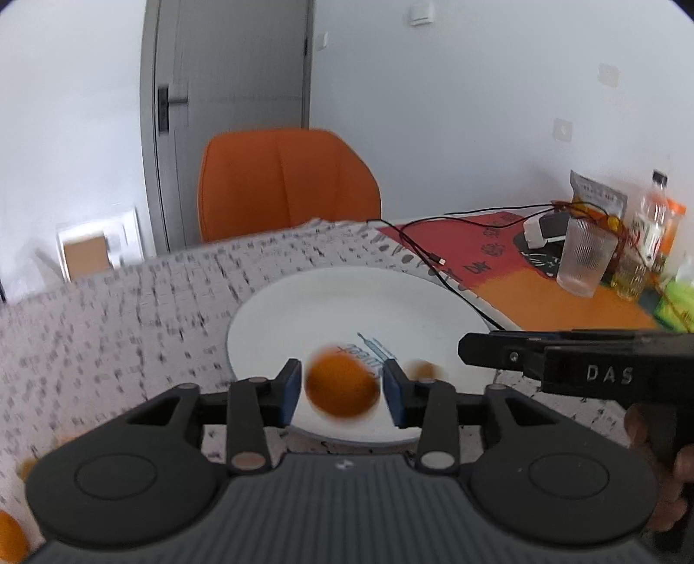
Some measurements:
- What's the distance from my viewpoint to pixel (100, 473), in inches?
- Approximately 1.7 inches.
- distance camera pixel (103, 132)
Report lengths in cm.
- Its depth is about 106.5 centimetres.
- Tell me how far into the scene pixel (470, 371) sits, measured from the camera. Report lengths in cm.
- The camera is 22.6 centimetres from pixel (470, 371).
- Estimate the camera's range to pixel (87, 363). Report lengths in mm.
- About 221 millimetres from the camera.
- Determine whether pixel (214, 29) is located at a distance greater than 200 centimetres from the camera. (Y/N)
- N
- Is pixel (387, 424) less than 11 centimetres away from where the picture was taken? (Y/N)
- N
